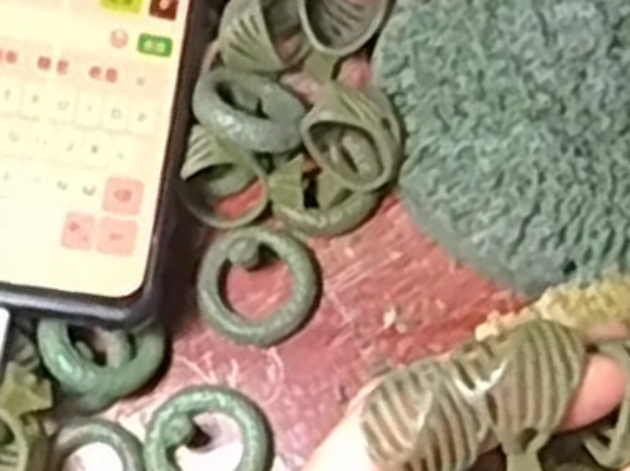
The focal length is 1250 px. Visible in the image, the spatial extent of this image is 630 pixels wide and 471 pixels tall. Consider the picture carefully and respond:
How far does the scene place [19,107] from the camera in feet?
0.990

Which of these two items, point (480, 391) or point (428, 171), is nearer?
point (480, 391)

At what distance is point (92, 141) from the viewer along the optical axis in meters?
0.301

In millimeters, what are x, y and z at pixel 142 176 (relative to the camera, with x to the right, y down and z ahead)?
(-40, -14, 301)

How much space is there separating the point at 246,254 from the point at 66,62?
0.204 ft

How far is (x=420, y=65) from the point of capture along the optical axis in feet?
1.024

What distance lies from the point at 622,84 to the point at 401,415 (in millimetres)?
120

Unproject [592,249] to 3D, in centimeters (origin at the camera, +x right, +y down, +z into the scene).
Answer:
(6.7, 0.3, 29.8)

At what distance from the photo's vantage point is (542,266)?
0.986ft

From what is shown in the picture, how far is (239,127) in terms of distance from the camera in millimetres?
304

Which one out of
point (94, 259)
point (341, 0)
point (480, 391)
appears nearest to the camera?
point (480, 391)

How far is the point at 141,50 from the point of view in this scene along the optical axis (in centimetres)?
30.9

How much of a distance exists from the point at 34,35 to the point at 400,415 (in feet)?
0.458

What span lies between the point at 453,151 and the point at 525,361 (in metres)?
0.093

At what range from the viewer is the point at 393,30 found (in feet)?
1.039

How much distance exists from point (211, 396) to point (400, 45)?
3.89 inches

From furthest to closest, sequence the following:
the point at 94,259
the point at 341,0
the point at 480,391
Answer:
the point at 341,0 → the point at 94,259 → the point at 480,391

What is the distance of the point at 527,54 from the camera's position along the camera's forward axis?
0.308 meters

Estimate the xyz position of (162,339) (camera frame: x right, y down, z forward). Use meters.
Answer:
(-0.038, 0.026, 0.315)

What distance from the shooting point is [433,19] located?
1.032 feet

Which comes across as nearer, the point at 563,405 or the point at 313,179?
the point at 563,405

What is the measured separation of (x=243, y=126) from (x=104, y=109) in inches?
1.29

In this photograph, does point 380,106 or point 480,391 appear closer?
point 480,391
